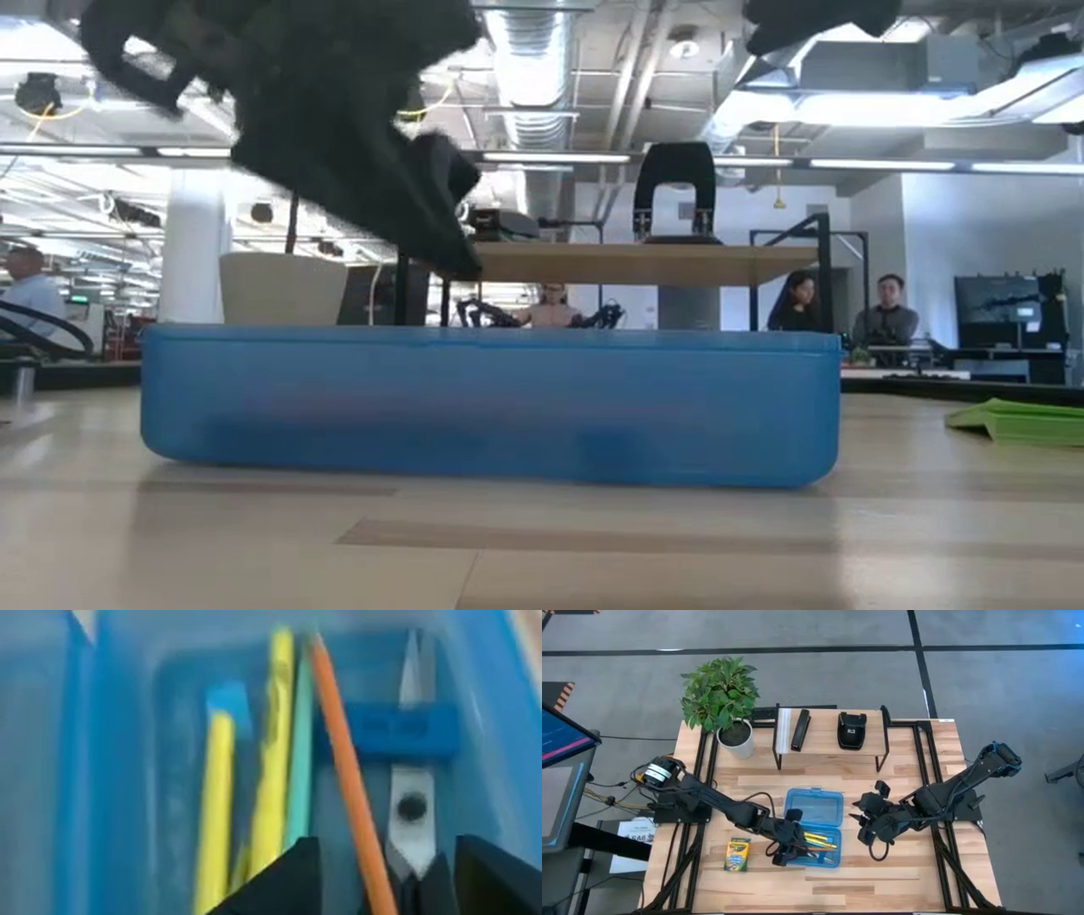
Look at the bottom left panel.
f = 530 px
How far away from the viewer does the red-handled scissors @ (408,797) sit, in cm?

Around 18.1 cm.

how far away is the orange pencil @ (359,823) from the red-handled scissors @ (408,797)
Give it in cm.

Around 2.7 cm.

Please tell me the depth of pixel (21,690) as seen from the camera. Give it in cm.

Around 22.0 cm.

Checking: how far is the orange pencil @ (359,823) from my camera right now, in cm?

Around 16.4 cm.

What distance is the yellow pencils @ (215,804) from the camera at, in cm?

Around 18.1 cm.

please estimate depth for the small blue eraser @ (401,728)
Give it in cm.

Around 18.8 cm.

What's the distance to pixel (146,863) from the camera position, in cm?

Around 18.5 cm.

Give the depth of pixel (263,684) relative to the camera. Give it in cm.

Around 21.0 cm.

